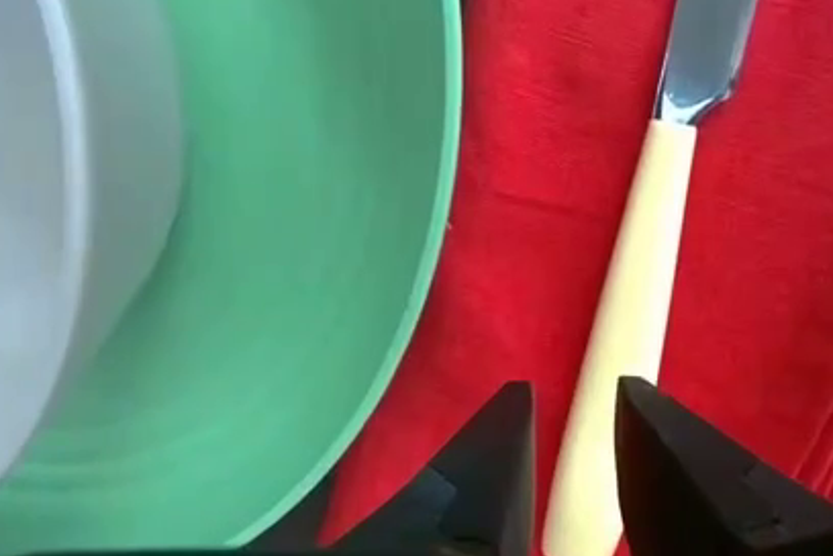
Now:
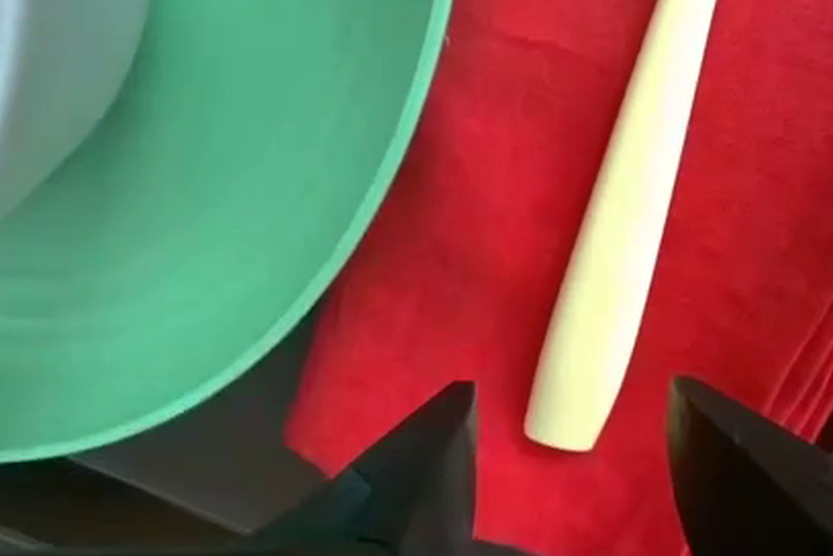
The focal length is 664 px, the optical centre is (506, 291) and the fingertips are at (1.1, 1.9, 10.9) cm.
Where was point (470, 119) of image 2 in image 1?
[478, 271]
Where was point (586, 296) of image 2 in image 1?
[592, 421]
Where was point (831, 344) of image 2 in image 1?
[830, 459]
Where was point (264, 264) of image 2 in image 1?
[299, 400]
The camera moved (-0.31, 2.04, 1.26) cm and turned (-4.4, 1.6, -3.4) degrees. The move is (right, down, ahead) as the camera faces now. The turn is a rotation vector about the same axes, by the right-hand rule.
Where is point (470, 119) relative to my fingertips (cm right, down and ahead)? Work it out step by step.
In image 1: (478, 271)
Lens distortion: small
With the camera's turn undone = (478, 271) rotated by (4.4, -1.6, 3.4) degrees = (462, 218)
Shift in y = 218 - 119 = 99 px
Pixels from centre = 218 - 291 = -73 px
Depth = (focal length × move down - pixels from centre × move ahead) / shift = (664 × 2.04 - (-73) × 1.26) / 99 = (1354.56 - (-91.98)) / 99 = 1446.54 / 99 = 14.6 cm
Right of the camera = (x - centre x) × depth / focal length = (470 - 506) × 14.6 / 664 = -0.8 cm
Down from the camera = (y - centre y) × depth / focal length = (119 - 291) × 14.6 / 664 = -3.8 cm
Offset = (right, down, depth) - fingertips = (-0.8, -3.8, 14.6) - (1.1, 1.9, 10.9) = (-1.9, -5.7, 3.7) cm
Between the fingers? no
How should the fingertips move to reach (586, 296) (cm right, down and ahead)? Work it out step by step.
In image 1: (592, 421)
Lens distortion: small
With the camera's turn undone = (592, 421) rotated by (4.4, -1.6, 3.4) degrees = (566, 373)
Shift in y = 373 - 296 = 77 px
Pixels from centre = 373 - 291 = 82 px
Depth = (focal length × move down - pixels from centre × move ahead) / shift = (664 × 2.04 - 82 × 1.26) / 77 = (1354.56 - 103.32) / 77 = 1251.24 / 77 = 16.2 cm
Right of the camera = (x - centre x) × depth / focal length = (586 - 506) × 16.2 / 664 = 2.0 cm
Down from the camera = (y - centre y) × depth / focal length = (296 - 291) × 16.2 / 664 = 0.1 cm
Offset = (right, down, depth) - fingertips = (2.0, 0.1, 16.2) - (1.1, 1.9, 10.9) = (0.9, -1.8, 5.3) cm
Between the fingers? no
